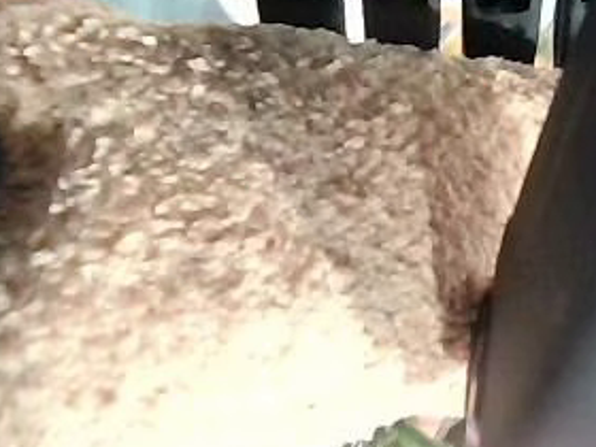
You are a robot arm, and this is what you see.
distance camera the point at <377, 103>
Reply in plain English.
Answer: About 99 mm from the camera.
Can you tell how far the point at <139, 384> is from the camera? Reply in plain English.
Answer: The depth is 84 mm.
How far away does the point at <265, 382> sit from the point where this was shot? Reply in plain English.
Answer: I'd estimate 95 mm.
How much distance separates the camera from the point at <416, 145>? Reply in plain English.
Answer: 97 mm from the camera.
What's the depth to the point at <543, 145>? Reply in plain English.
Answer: 62 mm from the camera.
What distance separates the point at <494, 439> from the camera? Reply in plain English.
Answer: 84 mm or so.
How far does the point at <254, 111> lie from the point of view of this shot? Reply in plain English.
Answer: I'd say 94 mm.
